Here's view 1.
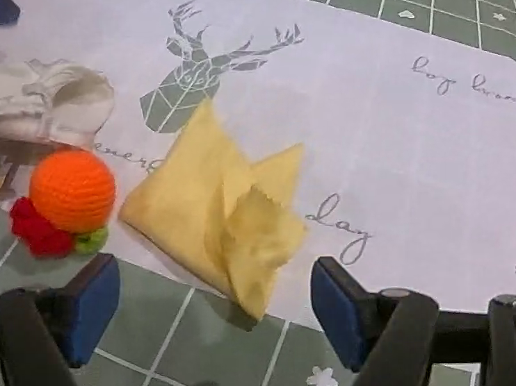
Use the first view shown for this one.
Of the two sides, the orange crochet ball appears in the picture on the left.
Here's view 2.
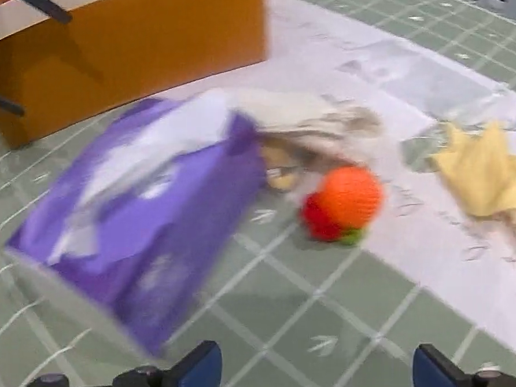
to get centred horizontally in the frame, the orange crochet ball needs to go left.
